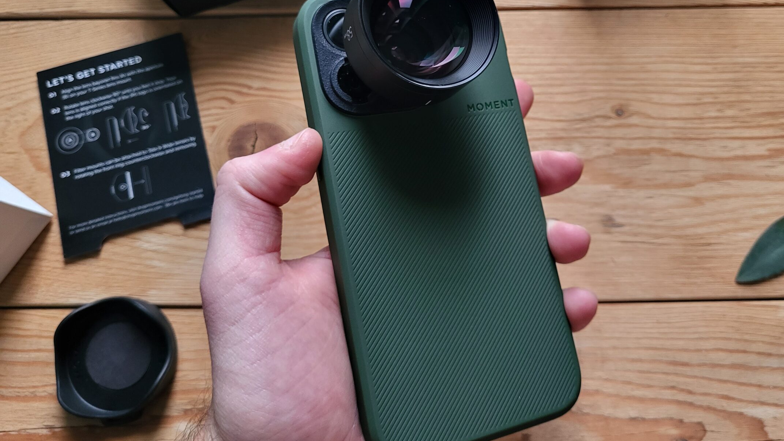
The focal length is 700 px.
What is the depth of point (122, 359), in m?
0.307
